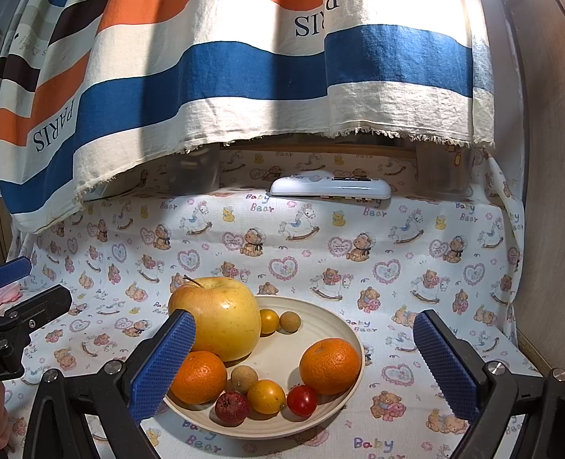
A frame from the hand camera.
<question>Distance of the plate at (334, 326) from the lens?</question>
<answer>26.7 centimetres</answer>
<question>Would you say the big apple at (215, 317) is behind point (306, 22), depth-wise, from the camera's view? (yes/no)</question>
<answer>No</answer>
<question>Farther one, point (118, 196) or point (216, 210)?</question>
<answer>Point (118, 196)</answer>
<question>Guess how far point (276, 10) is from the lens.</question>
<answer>25.6 centimetres</answer>
